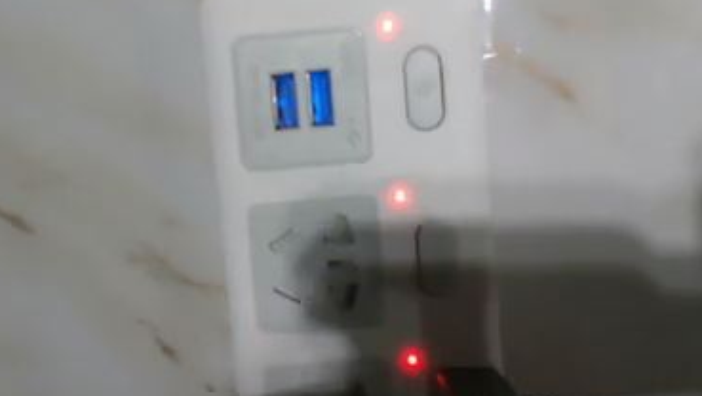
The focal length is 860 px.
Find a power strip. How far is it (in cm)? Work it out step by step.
Position in the image: (347, 39)
Endpoints: (222, 198), (485, 174)
Size in pixels = √((485 − 222)² + (198 − 174)²) = 264 px
Real size ≈ 6.7 cm
Depth = focal length × real size / size in pixels = 860 × 6.7 / 264 = 21.8 cm
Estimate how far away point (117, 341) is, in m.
0.259
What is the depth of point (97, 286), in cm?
25.7
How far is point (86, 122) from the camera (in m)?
0.252
